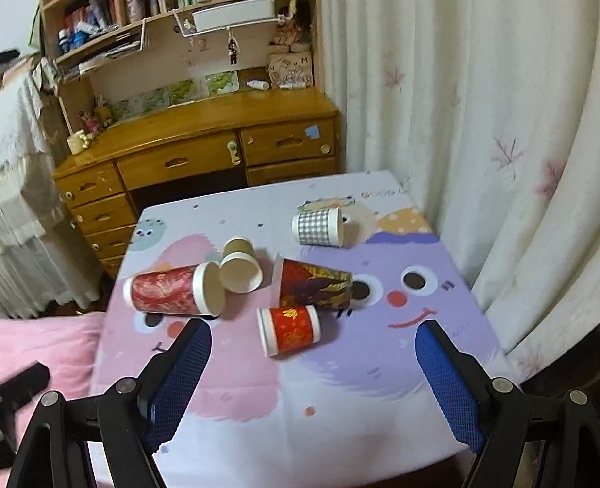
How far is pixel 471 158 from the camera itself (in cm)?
44.7

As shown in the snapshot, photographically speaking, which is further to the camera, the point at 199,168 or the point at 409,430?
the point at 199,168

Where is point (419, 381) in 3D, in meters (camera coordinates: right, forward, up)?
(0.180, 0.394, -0.210)

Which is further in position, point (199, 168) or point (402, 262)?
point (199, 168)

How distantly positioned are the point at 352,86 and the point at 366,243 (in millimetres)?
617

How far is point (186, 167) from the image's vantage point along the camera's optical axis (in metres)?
1.20

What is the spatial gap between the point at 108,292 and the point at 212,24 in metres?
1.64

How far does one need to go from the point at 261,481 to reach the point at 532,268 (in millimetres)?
478

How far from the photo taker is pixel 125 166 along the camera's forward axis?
1.16 meters

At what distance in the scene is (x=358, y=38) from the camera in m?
0.76

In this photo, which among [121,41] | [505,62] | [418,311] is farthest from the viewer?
[121,41]

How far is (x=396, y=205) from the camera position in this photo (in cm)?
73.8

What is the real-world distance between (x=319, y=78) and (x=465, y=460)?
5.090 ft

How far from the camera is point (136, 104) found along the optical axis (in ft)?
5.10

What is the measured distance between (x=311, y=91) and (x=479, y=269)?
1261 millimetres

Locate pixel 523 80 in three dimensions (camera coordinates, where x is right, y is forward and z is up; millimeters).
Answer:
(303, 274, 224)

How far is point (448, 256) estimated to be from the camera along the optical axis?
58.4cm

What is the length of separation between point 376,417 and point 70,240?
1811 millimetres

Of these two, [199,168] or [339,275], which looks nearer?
[339,275]

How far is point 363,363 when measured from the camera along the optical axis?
425 millimetres

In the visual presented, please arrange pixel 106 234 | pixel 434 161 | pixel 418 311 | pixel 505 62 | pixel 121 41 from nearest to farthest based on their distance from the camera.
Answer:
pixel 505 62 < pixel 418 311 < pixel 434 161 < pixel 121 41 < pixel 106 234

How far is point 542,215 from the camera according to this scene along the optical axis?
1.021 ft

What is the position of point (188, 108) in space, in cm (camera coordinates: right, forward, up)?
(-62.2, 145.3, 75.1)
